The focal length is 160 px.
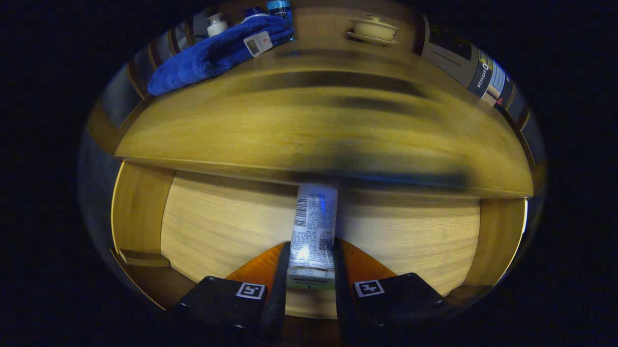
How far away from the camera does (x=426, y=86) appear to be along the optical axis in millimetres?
132

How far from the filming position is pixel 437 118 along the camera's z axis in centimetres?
10.6

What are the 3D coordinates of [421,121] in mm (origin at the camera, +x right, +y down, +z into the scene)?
(93, -51, 105)

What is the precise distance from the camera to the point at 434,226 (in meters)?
0.13

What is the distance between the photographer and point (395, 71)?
0.15m

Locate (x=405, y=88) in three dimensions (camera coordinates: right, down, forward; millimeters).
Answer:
(105, -109, 128)

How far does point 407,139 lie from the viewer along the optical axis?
98 millimetres

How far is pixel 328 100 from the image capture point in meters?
0.12

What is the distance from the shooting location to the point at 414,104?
0.12 m

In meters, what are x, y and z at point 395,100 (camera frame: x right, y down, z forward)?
(0.078, -0.078, 0.118)

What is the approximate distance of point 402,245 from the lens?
4.95 inches

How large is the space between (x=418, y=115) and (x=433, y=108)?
35 mm

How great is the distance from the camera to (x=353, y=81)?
0.13 m
